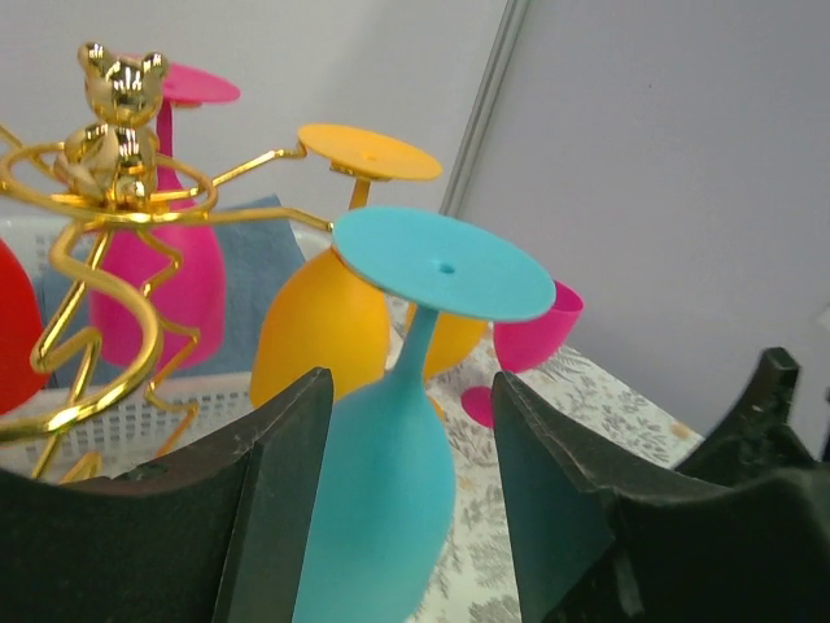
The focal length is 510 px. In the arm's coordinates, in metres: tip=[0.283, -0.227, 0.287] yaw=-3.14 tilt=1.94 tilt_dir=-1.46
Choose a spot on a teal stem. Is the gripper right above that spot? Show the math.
Teal stem: at (410, 362)
Going straight down, the gripper lands at: (346, 549)
Error right in the image ≈ 0.006 m
Error up in the image ≈ 0.034 m
Image right, in the arm's axes = (cos(yaw), sin(yaw)) = (cos(-3.14), sin(-3.14)) = (-1.000, -0.002)
Image up, in the arm's axes = (-sin(yaw), cos(yaw)) = (0.002, -1.000)
Move = error right × image right + error up × image up = 0.006 × (-1.000, -0.002) + 0.034 × (0.002, -1.000) = (-0.006, -0.034) m
New position = tip + move = (0.283, -0.227) + (-0.006, -0.034) = (0.277, -0.261) m
Distance to move = √((-0.006)² + (-0.034)²) = 0.035 m
Lined up (within 0.02 m)? 0.035 ≥ 0.02, so no
